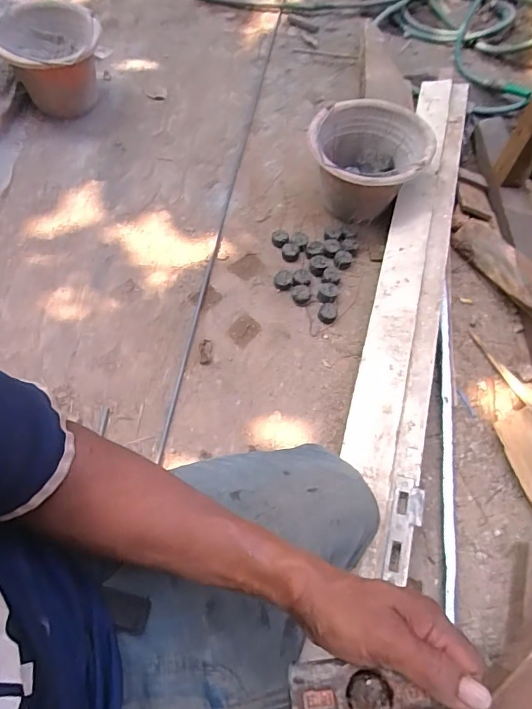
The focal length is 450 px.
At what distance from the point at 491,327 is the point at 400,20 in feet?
3.475

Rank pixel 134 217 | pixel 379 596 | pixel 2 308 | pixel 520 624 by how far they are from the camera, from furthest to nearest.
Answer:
1. pixel 134 217
2. pixel 2 308
3. pixel 520 624
4. pixel 379 596

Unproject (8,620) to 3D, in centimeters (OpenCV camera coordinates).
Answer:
(-14.5, 15.0, 25.4)

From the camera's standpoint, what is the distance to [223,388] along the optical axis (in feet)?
2.567

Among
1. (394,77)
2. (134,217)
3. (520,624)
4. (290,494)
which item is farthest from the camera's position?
(394,77)

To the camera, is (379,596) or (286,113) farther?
(286,113)

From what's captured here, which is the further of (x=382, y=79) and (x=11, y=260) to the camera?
(x=382, y=79)

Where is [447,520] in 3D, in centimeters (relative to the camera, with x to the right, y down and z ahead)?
(27.9, 25.6, 69.1)

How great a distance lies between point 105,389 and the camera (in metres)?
0.775

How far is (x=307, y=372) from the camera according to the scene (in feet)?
2.665

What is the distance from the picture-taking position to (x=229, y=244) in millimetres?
936

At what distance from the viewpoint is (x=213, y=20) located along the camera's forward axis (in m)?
1.320

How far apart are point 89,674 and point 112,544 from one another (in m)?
0.096

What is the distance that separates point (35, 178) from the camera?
1004 mm

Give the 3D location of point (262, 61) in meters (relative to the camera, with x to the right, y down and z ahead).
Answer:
(-0.010, -0.811, 1.245)

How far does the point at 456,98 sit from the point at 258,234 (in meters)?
0.604

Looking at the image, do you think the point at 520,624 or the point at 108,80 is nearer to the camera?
the point at 520,624

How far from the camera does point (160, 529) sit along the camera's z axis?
32.9 centimetres

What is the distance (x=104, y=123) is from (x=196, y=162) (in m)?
0.277

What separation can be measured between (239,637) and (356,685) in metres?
0.153

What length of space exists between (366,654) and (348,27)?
5.062 feet

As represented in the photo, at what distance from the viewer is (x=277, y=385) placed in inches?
31.32

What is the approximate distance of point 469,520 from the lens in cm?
69.9
